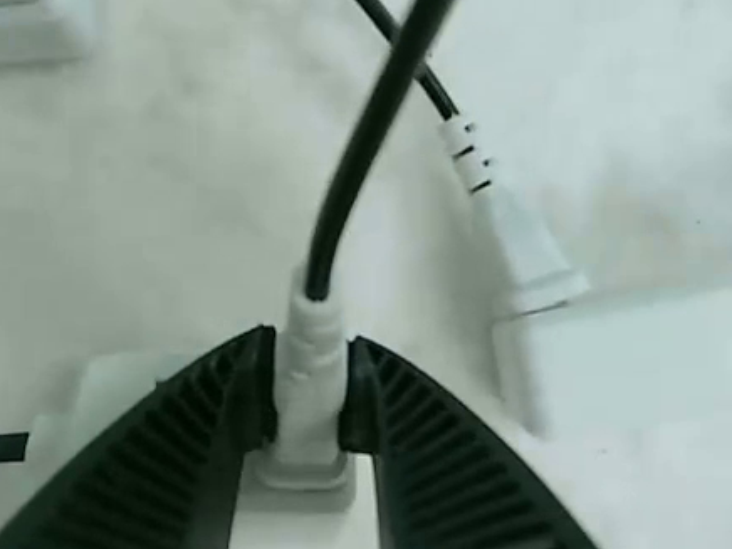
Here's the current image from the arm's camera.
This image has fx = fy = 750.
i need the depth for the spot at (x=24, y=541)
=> 86 millimetres.
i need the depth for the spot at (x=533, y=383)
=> 128 millimetres.
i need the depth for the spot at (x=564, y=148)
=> 157 millimetres.
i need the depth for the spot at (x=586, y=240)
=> 156 millimetres.
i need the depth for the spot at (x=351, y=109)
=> 155 millimetres.
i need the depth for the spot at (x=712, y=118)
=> 159 millimetres.
